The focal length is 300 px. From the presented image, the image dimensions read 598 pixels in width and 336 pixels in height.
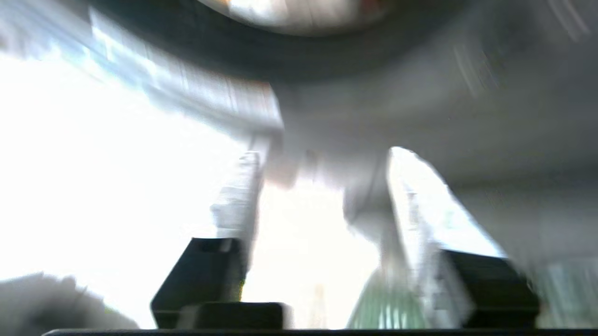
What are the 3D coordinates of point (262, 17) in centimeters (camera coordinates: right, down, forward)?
(-3.9, -17.3, 34.1)

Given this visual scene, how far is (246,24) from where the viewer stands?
340mm

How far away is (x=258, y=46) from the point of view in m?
0.34

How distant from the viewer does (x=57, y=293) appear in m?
0.56

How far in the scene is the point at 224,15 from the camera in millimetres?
339

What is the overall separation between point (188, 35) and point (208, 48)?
26 mm

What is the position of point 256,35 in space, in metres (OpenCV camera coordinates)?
(-0.046, -0.151, 0.342)

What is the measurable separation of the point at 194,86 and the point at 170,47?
4.9cm

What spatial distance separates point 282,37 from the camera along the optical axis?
0.34 metres

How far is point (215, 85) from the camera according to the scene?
0.36m

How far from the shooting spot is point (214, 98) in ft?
1.22

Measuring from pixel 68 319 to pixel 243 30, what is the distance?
2.011ft

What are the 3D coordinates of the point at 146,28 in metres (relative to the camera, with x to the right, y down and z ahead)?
(-0.168, -0.157, 0.336)

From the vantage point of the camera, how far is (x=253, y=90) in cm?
35.7

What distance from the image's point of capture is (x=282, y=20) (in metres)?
0.34
